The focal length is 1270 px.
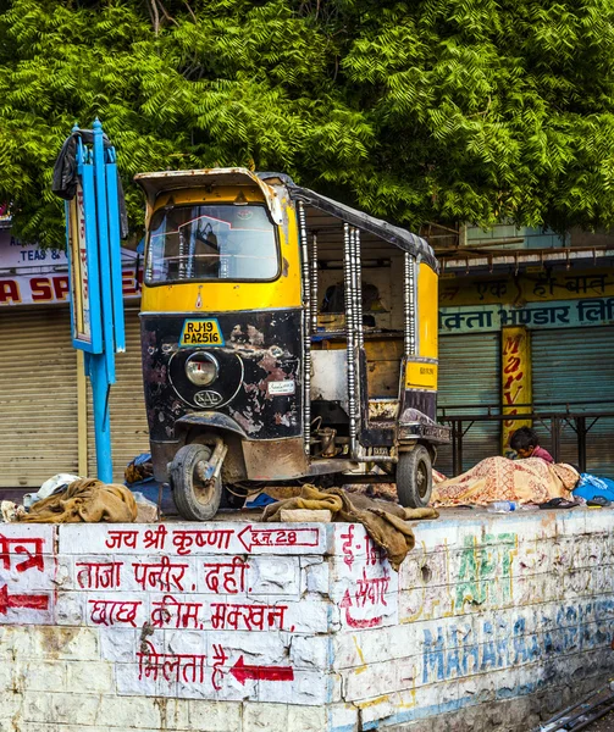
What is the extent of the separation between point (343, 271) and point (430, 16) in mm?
3695

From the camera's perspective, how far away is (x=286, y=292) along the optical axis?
929 cm

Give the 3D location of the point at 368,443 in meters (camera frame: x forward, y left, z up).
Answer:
(9.92, -0.48, -0.60)

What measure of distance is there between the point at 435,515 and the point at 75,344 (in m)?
3.40

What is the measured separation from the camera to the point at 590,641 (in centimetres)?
1062

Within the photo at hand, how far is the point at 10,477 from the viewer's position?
18.8 metres

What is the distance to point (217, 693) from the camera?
24.5 feet

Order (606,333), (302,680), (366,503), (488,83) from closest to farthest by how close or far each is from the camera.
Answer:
(302,680) → (366,503) → (488,83) → (606,333)

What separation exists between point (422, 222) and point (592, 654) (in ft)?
16.2

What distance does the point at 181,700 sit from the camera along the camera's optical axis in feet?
24.9

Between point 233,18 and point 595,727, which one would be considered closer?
point 595,727

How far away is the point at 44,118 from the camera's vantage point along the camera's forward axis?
13.1m

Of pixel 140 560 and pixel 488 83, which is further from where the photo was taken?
pixel 488 83

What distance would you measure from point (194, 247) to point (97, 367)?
1555mm

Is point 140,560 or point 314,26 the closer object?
point 140,560

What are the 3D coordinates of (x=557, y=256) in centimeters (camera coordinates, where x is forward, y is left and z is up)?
(1742, -342, 149)

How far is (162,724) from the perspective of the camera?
7.63 meters

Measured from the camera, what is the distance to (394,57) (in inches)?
498

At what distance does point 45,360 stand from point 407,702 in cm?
1183

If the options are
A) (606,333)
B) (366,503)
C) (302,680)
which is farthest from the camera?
(606,333)

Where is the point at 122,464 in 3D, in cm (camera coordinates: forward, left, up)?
(1806, 261, -139)

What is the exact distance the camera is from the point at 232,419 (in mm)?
9164

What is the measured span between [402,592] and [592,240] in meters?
11.8
